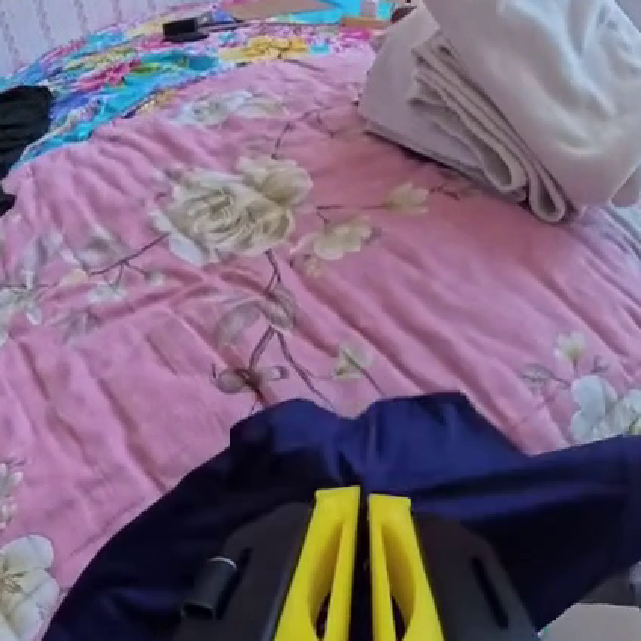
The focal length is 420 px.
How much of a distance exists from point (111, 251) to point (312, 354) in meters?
0.286

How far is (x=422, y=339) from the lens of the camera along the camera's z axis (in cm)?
36.5

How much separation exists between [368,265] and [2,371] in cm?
37.9

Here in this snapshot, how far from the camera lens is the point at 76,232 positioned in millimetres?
509

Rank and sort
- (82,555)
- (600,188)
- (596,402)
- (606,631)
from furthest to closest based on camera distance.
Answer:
(606,631)
(600,188)
(596,402)
(82,555)

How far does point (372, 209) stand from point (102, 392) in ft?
1.081

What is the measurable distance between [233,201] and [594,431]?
17.94 inches

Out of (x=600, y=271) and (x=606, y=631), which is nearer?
(x=600, y=271)

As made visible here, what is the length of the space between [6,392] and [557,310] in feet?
1.768

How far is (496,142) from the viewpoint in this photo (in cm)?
45.0

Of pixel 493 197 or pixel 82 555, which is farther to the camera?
pixel 493 197

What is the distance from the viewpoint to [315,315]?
15.32 inches

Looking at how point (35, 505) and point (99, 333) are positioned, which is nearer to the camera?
point (35, 505)

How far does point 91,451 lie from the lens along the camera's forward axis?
312mm

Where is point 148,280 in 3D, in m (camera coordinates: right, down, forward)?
(-0.178, -0.051, 0.445)

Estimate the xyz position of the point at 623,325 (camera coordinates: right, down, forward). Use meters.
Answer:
(0.308, -0.019, 0.382)

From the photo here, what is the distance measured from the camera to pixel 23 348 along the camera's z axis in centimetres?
39.5

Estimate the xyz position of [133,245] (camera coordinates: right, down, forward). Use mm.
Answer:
(-211, -97, 483)

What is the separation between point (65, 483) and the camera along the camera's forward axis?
293mm

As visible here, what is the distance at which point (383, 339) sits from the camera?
0.368 meters

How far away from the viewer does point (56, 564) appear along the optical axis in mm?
251

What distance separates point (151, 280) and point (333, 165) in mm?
263

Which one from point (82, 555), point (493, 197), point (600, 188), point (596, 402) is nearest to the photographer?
point (82, 555)
